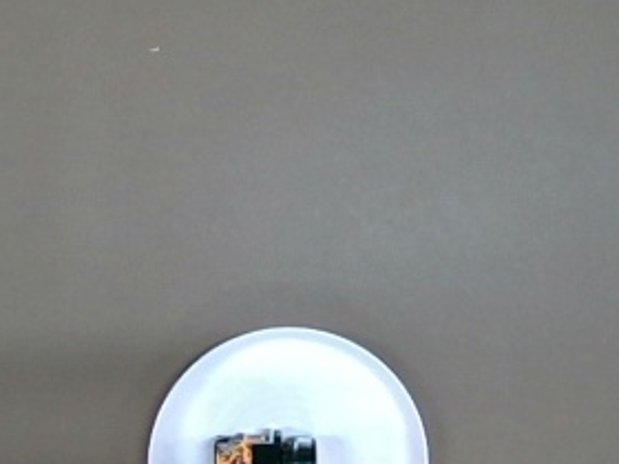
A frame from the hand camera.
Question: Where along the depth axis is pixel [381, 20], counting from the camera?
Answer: roughly 58.6 cm

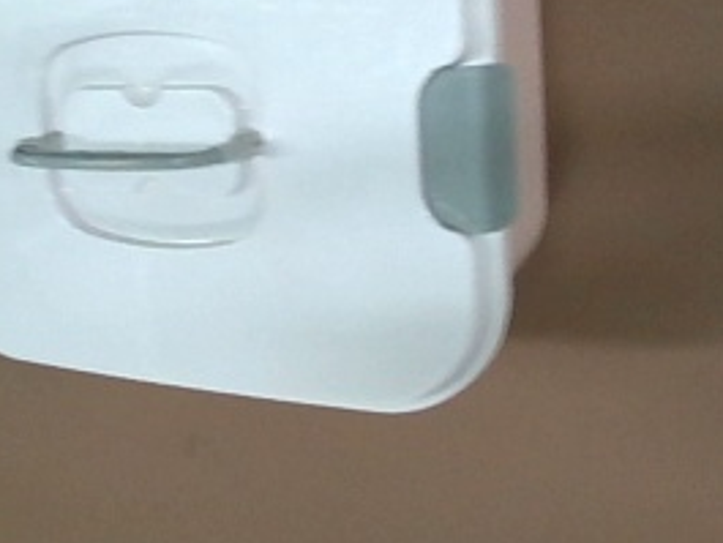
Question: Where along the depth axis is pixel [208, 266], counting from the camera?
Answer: roughly 48.6 cm

